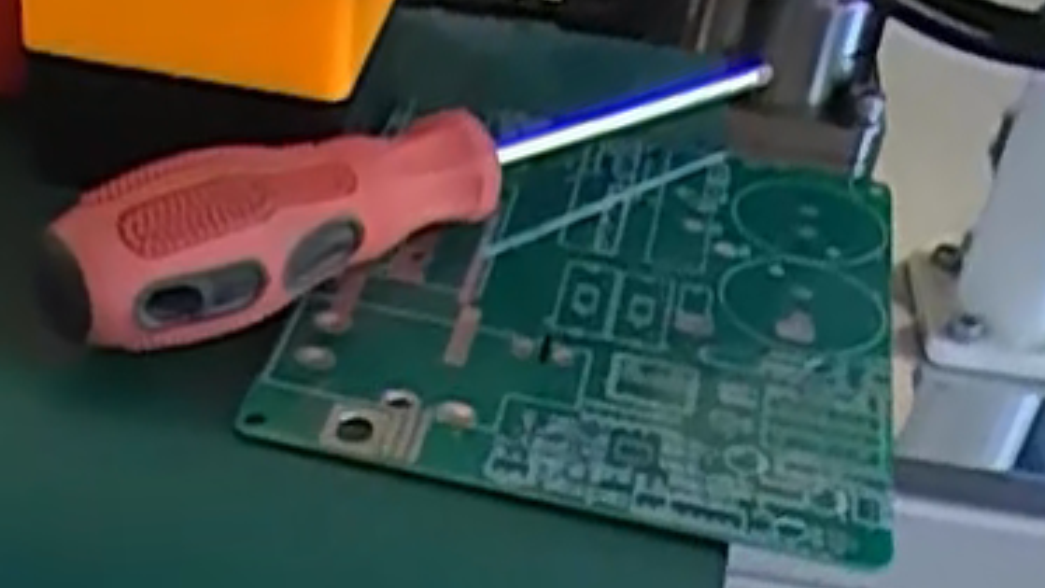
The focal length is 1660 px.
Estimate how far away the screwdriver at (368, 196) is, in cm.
36.4
